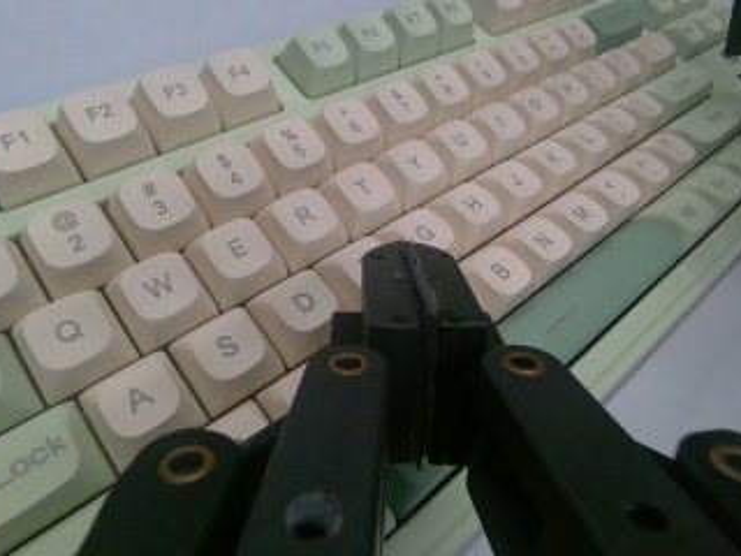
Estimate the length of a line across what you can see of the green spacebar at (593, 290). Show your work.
Physical size ≈ 1.8 cm
Edge pixels: (572, 264), (615, 319)
Size in pixels = √((615 - 572)² + (319 - 264)²) = 70 px
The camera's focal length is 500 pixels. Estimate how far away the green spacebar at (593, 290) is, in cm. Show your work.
Distance = focal length × physical size / size in pixels = 500 × 1.8 / 70 = 12.9 cm
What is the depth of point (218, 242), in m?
0.112
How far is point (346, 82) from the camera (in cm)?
15.3
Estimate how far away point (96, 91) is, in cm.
11.9
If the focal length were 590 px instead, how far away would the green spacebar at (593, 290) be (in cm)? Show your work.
Distance = focal length × physical size / size in pixels = 590 × 1.8 / 70 = 15.2 cm
